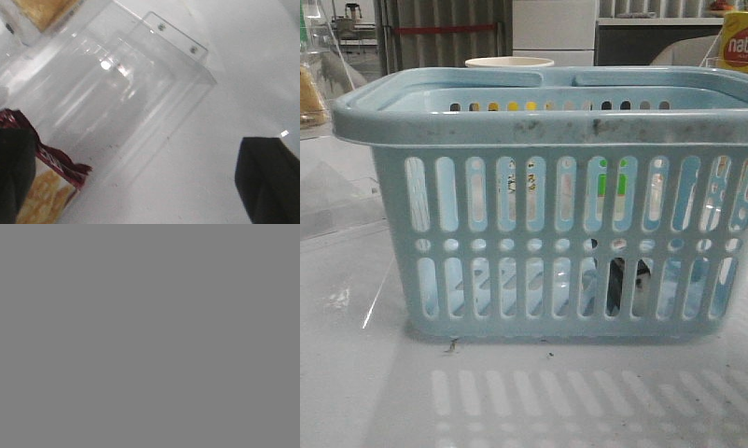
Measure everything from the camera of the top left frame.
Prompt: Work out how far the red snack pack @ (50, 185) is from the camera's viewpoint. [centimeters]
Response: Estimated at 28 centimeters.

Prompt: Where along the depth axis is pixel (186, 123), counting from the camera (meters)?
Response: About 0.36 meters.

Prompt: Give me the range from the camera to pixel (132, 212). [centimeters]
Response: Roughly 33 centimeters from the viewpoint.

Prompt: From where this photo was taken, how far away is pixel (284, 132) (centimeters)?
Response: It's 35 centimeters away.

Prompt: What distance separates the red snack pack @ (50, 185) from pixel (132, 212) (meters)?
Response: Around 0.09 meters.

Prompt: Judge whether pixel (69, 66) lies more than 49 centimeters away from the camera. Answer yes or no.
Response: No

